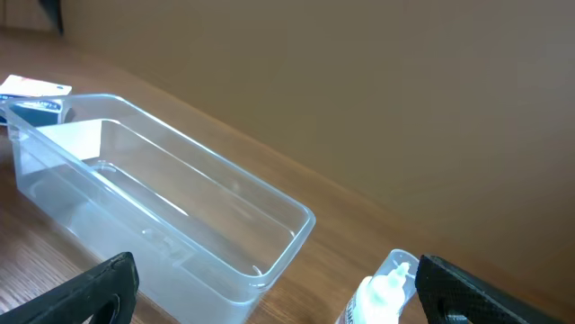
In the end effector's frame, the white bottle's up/down displacement from the approach line is 0.11 metres down.
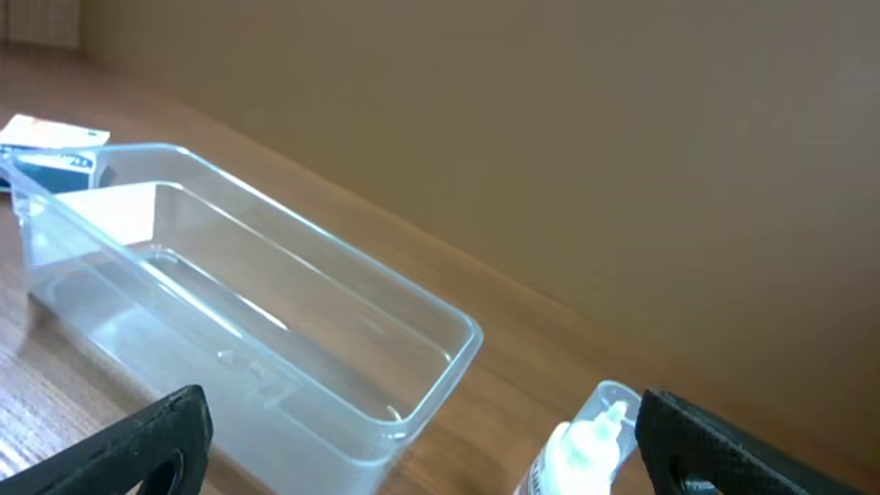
In the end effector's frame, the white bottle's up/down displacement from the approach line is 0.11 metres down.
